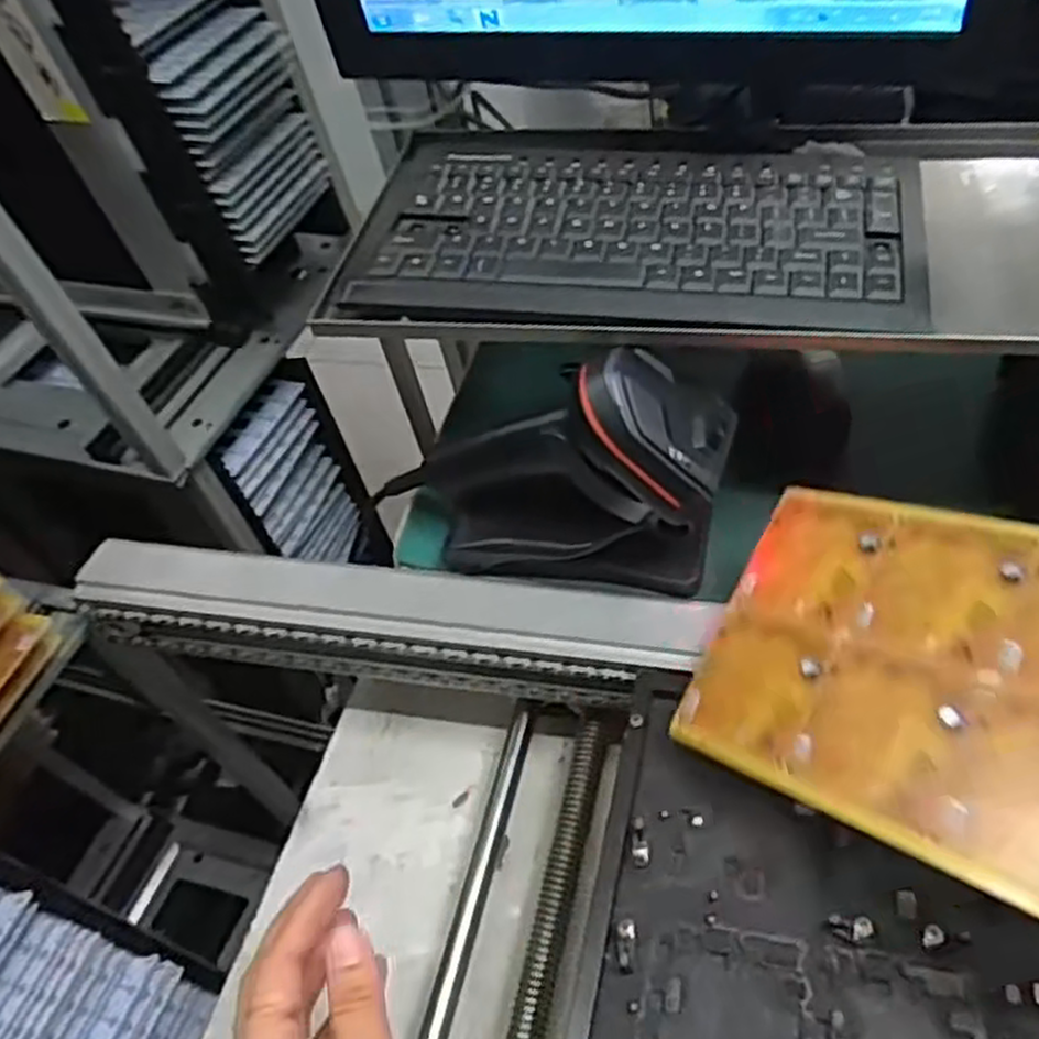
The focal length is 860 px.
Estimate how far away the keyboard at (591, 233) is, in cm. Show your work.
Endpoints: (356, 240), (927, 255)
Physical size ≈ 31.2 cm
Size in pixels = √((927 − 356)² + (255 − 240)²) = 571 px
Depth = focal length × physical size / size in pixels = 860 × 31.2 / 571 = 47.0 cm
